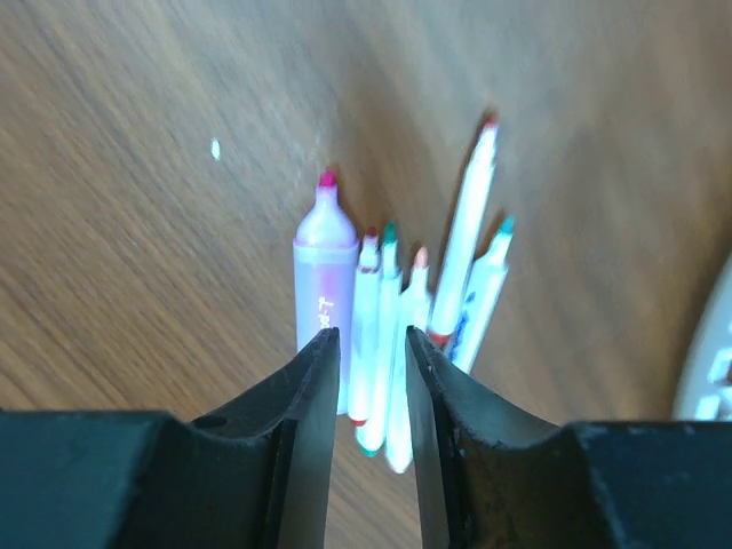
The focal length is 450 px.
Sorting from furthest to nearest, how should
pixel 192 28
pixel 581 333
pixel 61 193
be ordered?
pixel 581 333 → pixel 61 193 → pixel 192 28

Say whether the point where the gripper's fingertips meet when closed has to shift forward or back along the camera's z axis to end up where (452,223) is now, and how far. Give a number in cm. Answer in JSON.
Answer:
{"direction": "forward", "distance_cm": 1.9}

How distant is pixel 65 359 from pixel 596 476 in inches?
8.93

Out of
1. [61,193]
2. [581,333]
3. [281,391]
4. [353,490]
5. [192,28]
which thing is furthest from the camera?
[353,490]

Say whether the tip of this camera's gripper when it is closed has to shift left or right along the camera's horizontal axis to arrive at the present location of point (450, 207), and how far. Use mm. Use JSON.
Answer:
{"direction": "right", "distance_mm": 29}

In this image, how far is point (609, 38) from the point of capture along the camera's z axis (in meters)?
0.140

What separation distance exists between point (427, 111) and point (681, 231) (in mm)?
107

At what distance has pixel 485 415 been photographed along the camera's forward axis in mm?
76

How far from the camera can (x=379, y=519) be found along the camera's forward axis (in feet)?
0.805

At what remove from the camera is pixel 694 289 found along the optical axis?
0.590 ft

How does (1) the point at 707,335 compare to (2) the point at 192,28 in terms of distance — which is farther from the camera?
(1) the point at 707,335

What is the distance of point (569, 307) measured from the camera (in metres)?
0.184

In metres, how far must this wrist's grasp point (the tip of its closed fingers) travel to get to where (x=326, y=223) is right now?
0.042

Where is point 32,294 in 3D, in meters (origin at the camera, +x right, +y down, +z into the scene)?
(-0.141, 0.005, 0.182)

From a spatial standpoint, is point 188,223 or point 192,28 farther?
point 188,223

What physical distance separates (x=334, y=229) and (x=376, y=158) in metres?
0.029

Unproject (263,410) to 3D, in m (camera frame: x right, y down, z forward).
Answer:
(-0.020, 0.023, 0.080)

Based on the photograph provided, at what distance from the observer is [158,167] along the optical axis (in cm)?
15.9

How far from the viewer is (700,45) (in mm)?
141

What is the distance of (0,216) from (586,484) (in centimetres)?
21.0

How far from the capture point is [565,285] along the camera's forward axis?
0.588 feet

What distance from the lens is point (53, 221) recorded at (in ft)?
0.551

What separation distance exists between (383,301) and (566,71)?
3.97 inches

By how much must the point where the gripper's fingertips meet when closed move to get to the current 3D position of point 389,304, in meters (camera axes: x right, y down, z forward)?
(0.007, -0.009, 0.026)

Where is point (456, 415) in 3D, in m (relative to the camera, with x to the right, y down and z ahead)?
(0.014, 0.023, 0.076)

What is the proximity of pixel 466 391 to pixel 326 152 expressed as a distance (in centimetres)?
10.1

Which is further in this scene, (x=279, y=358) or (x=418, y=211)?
(x=279, y=358)
